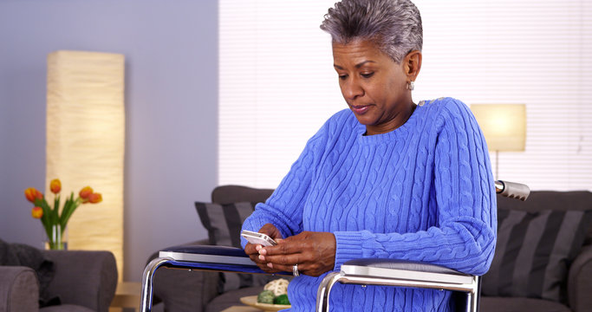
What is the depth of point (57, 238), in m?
3.80
